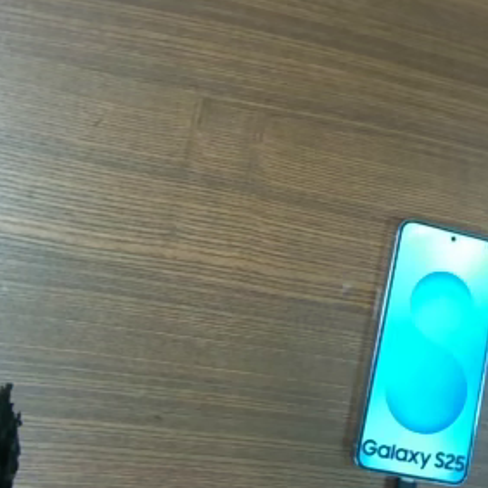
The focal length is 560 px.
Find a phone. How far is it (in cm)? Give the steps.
Location: (423, 398)
Edges: (410, 476), (452, 230)
Apparent span = sqrt((452 - 410)^2 + (476 - 230)^2) = 250 px
Actual span: about 14.5 cm
Distance from the camera = focal length * actual span / apparent span = 560 * 14.5 / 250 = 32.5 cm
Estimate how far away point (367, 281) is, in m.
0.334
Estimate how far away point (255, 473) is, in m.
0.308
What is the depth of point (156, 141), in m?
0.316
